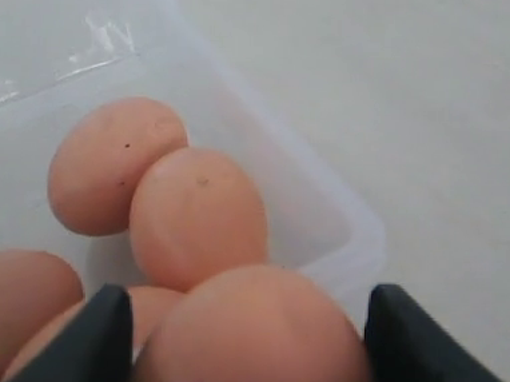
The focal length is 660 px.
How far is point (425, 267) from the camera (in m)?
0.22
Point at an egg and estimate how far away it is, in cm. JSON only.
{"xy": [103, 158], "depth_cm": 22.1}
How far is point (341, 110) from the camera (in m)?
0.30
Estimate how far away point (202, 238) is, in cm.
18.4
